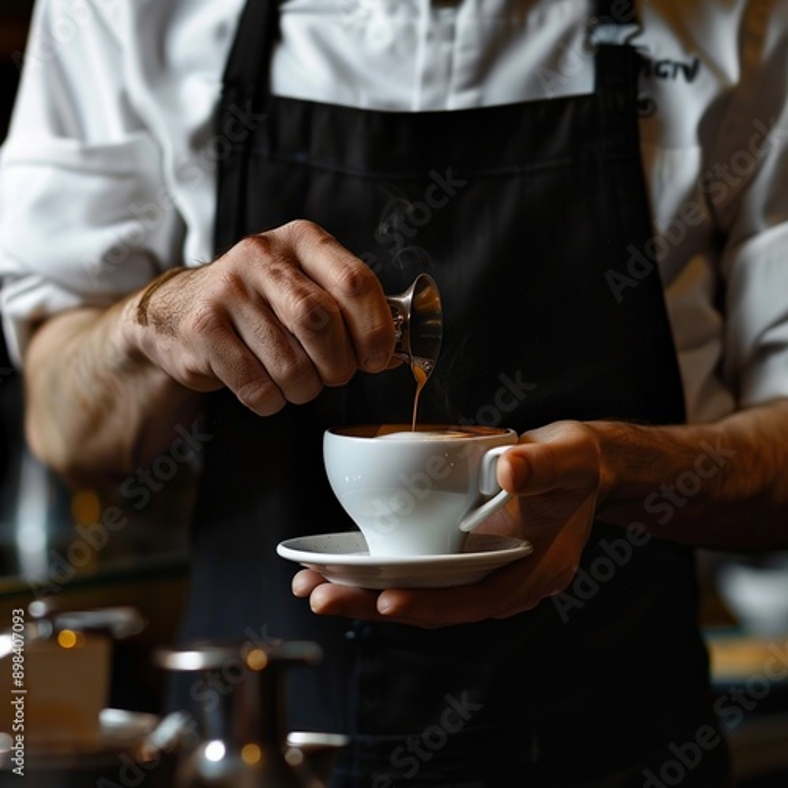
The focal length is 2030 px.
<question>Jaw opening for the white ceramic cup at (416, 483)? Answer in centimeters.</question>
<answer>9.9 centimeters</answer>
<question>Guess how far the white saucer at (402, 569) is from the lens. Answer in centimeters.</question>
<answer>106.8 centimeters</answer>
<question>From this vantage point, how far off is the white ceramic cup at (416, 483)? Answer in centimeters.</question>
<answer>111.8 centimeters</answer>
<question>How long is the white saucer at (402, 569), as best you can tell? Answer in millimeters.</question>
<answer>134 millimeters</answer>
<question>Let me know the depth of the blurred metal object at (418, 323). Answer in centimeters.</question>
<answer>108.7 centimeters</answer>
